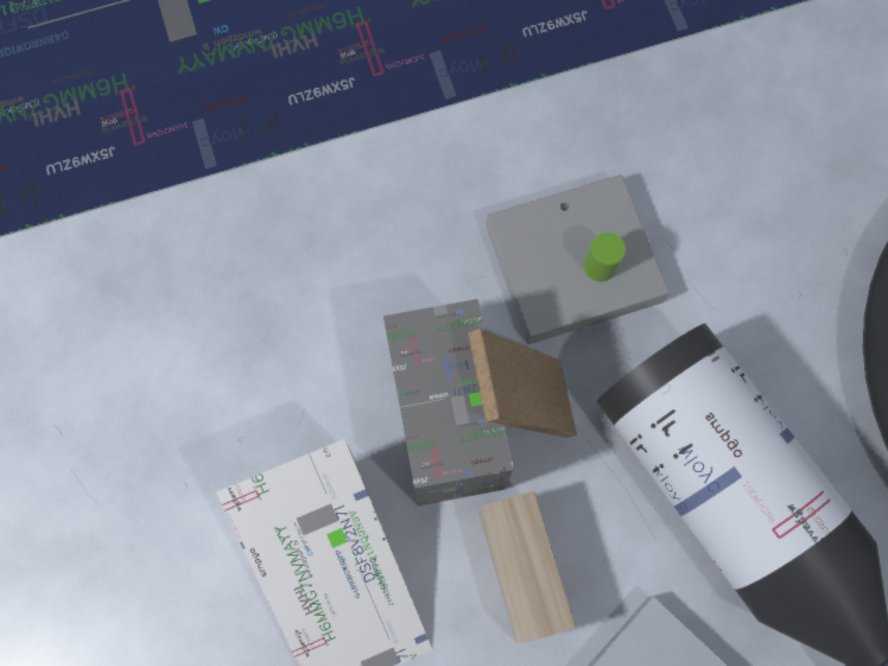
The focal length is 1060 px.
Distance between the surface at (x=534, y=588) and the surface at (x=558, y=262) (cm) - 17.5 centimetres
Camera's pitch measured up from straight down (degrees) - 16 deg
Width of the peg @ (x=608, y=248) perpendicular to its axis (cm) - 1.8 centimetres
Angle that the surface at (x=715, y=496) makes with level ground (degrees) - 41 deg
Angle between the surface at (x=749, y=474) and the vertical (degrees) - 82 deg
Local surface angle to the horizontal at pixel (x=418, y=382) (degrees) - 0 deg
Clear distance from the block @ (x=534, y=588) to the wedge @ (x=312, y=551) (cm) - 4.2 centimetres
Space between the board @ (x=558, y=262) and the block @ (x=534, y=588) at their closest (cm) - 8.5 centimetres
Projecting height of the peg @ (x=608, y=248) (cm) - 2.8 centimetres
